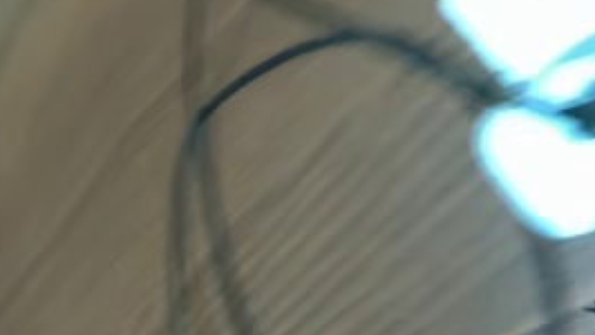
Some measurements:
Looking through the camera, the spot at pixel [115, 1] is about 46.9 cm away.
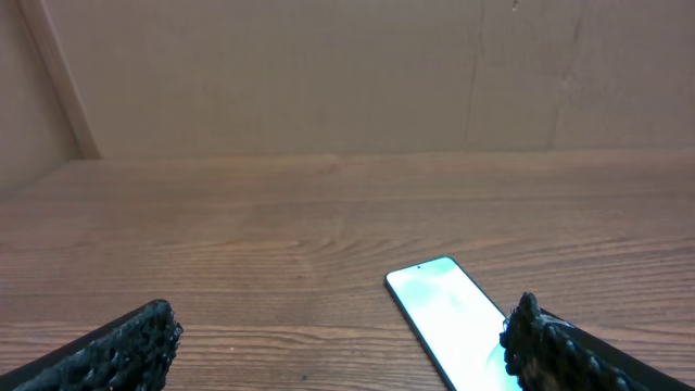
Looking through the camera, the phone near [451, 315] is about 29.5 cm away.
